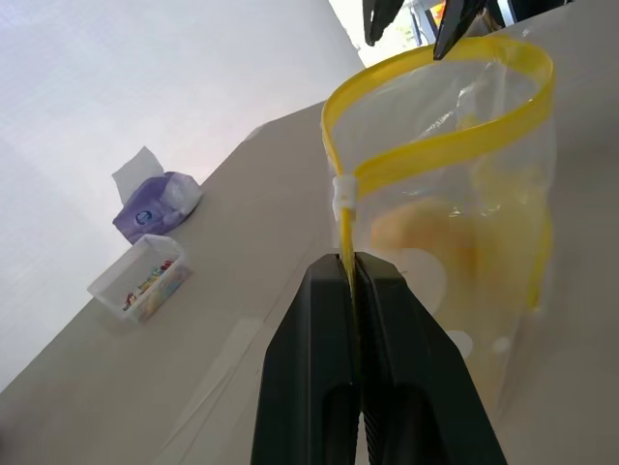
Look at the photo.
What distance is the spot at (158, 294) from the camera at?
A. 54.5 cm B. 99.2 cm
A. 54.5 cm
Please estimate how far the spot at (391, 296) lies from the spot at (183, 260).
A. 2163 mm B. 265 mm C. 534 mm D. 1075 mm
C. 534 mm
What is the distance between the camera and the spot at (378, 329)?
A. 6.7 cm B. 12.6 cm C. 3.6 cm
A. 6.7 cm
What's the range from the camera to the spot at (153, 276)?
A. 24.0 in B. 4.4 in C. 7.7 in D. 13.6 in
A. 24.0 in
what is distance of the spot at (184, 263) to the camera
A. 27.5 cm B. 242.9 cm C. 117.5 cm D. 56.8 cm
D. 56.8 cm
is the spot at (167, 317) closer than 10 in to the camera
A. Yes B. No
B. No
